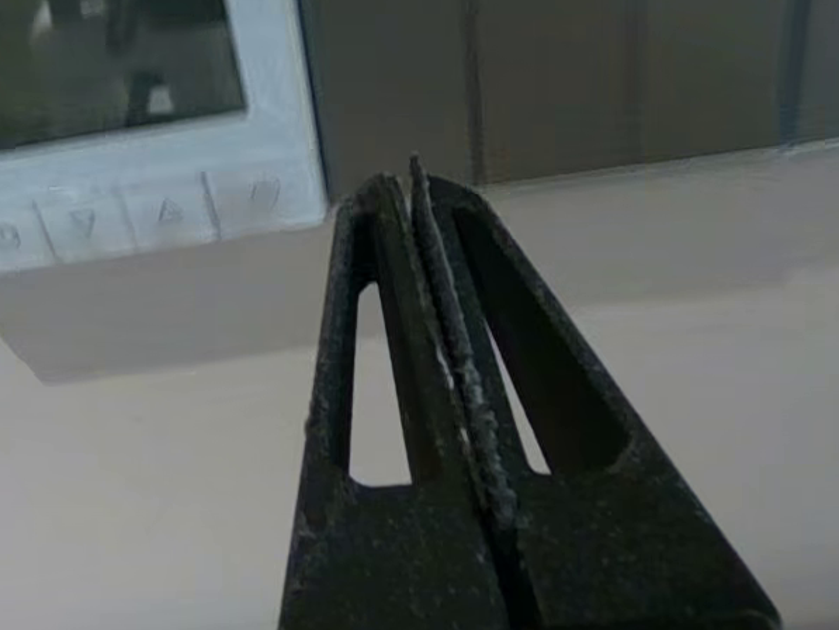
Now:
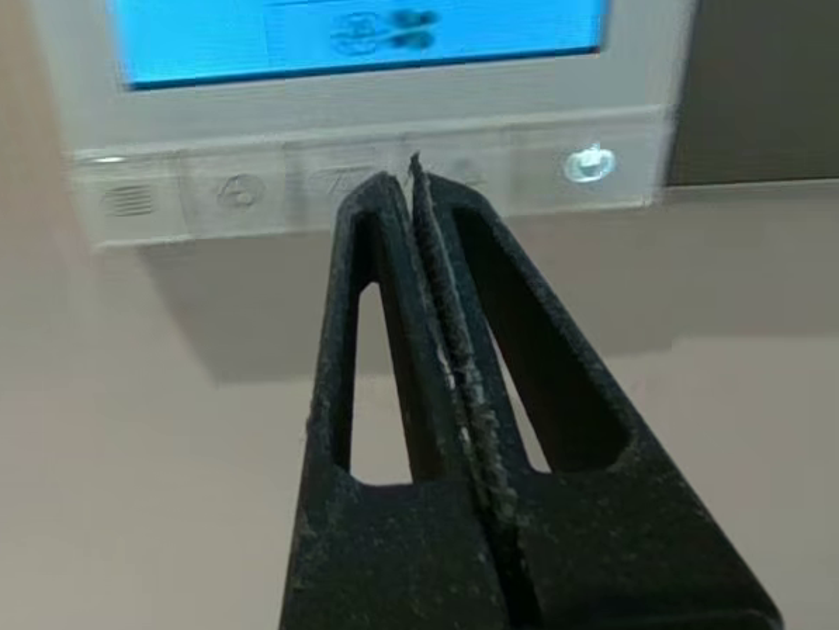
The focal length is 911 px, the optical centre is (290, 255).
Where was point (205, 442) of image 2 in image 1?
[48, 435]
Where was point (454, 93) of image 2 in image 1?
[147, 149]
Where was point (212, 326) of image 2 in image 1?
[32, 340]
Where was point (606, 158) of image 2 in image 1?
[278, 188]
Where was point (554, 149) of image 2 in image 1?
[237, 185]
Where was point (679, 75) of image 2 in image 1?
[314, 120]
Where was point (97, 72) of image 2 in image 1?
out of view
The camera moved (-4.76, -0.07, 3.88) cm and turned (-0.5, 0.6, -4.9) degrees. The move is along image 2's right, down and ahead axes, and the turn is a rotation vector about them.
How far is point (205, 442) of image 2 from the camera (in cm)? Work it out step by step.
Same point in image 1: (48, 435)
Lens distortion: small
With the camera's turn undone = (48, 435) rotated by (0.5, -0.6, 4.9) degrees = (24, 406)
Parallax in x = 24 - 205 = -181 px
Pixels from centre = 24 - 290 = -266 px
Depth = (focal length * move right - pixels from centre * move ahead) / parallax = (911 * (-4.76) - (-266) * 3.88) / (-181) = (-4336.36 - (-1032.08)) / (-181) = -3304.28 / (-181) = 18.3 cm
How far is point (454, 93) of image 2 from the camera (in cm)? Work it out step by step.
Same point in image 1: (147, 149)
Lens distortion: small
With the camera's turn undone = (147, 149) rotated by (0.5, -0.6, 4.9) degrees = (147, 128)
Parallax in x = 147 - 454 = -307 px
Pixels from centre = 147 - 290 = -143 px
Depth = (focal length * move right - pixels from centre * move ahead) / parallax = (911 * (-4.76) - (-143) * 3.88) / (-307) = (-4336.36 - (-554.84)) / (-307) = -3781.52 / (-307) = 12.3 cm
